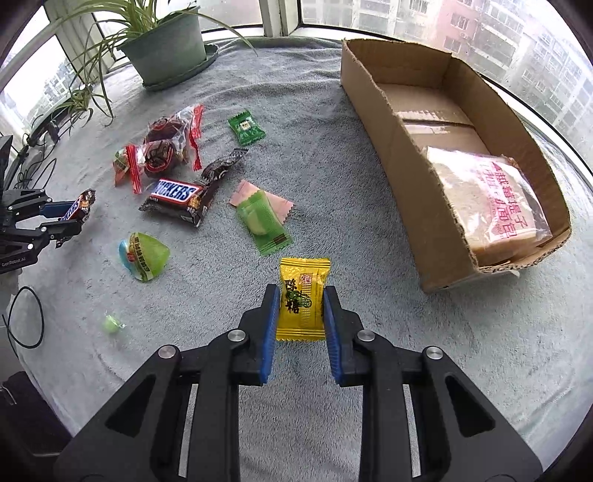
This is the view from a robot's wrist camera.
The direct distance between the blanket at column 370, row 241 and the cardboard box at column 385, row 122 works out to 8.7 centimeters.
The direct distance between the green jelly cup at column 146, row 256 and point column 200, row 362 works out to 11.7 centimeters.
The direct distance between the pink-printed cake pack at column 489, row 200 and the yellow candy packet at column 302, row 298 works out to 14.2 centimeters.
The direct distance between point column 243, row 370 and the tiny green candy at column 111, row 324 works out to 15.9 centimeters.
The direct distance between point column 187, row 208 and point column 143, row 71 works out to 30.8 centimeters.
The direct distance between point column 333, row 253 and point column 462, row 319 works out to 11.4 centimeters.
